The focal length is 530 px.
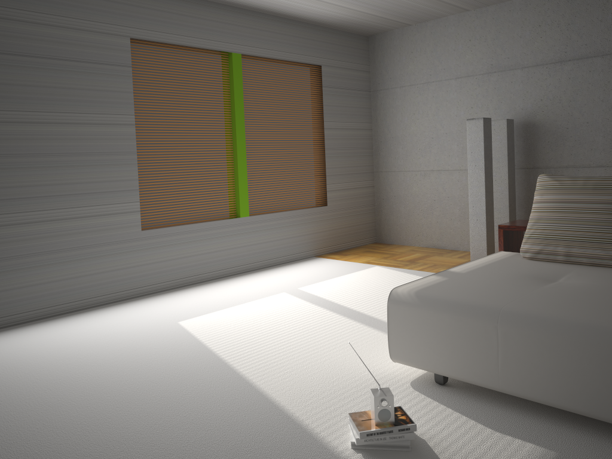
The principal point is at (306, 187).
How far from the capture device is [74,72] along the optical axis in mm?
4863

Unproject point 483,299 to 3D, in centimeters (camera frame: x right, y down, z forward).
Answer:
(94, 60, 280)

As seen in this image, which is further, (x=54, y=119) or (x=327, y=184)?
(x=327, y=184)

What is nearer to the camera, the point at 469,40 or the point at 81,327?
the point at 81,327

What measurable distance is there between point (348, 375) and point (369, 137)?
522cm

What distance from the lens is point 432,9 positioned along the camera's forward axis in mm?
6676

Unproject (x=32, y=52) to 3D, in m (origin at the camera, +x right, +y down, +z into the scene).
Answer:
(-2.38, -1.18, 4.61)

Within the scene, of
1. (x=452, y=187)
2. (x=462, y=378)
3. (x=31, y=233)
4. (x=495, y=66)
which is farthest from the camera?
(x=452, y=187)

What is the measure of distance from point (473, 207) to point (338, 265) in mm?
1753

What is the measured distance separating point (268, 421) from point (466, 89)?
544 cm

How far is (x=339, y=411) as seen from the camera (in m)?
2.72

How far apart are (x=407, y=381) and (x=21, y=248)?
3436mm

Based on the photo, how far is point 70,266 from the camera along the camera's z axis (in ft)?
15.9

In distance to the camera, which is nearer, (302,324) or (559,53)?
(302,324)

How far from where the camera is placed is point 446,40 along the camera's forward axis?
23.2ft

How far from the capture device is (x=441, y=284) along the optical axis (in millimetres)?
3163

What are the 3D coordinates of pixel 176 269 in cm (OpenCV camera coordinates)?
(-138, 87, 563)

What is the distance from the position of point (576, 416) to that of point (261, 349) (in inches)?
77.2

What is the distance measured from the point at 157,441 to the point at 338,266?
13.4 ft

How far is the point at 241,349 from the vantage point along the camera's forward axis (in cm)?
369

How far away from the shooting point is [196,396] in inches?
117

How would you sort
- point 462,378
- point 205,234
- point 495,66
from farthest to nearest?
point 495,66 > point 205,234 > point 462,378

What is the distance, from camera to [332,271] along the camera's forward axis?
20.2 feet
